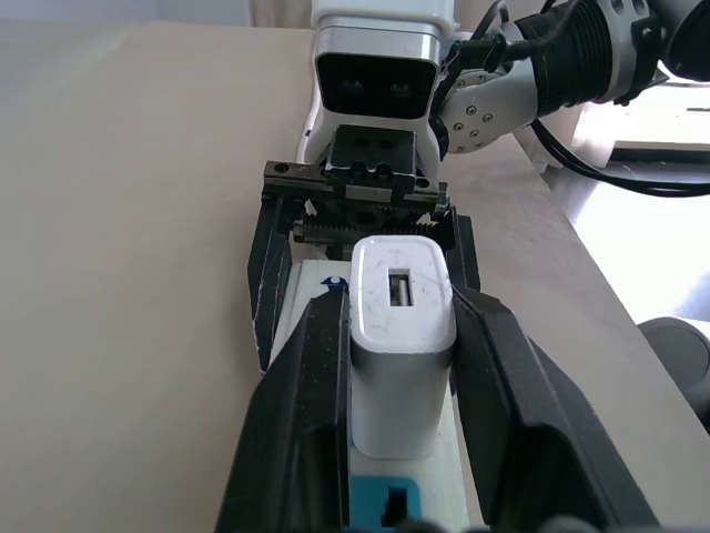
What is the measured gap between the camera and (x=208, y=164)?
29.3 centimetres

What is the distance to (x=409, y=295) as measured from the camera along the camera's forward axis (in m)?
0.10

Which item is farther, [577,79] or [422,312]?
[577,79]

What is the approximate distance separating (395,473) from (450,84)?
0.20 m

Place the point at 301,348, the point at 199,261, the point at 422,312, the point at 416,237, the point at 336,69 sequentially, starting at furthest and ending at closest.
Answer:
the point at 199,261, the point at 336,69, the point at 416,237, the point at 422,312, the point at 301,348

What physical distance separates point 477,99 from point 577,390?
20.1 centimetres

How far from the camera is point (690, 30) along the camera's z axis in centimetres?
20.6

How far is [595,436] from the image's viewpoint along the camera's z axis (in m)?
0.06

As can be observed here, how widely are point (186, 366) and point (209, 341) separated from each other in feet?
0.05

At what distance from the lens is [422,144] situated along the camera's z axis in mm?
183

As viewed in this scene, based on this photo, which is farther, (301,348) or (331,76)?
(331,76)

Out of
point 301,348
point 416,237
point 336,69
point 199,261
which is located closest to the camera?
point 301,348

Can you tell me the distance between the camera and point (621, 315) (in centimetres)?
20.2

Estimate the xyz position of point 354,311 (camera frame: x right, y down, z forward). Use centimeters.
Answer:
(0.0, 0.9, 9.4)

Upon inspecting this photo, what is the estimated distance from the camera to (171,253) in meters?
0.22

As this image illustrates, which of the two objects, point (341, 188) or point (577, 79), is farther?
point (577, 79)

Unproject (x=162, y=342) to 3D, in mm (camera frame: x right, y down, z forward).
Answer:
(-81, 30, 183)

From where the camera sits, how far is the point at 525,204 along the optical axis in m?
0.27

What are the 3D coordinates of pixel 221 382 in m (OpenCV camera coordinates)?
(-0.052, 0.044, 0.169)

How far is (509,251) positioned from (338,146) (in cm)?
11.9

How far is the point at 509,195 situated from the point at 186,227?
0.20 metres

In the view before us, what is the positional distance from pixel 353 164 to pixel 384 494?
4.45 inches

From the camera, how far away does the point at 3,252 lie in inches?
8.72
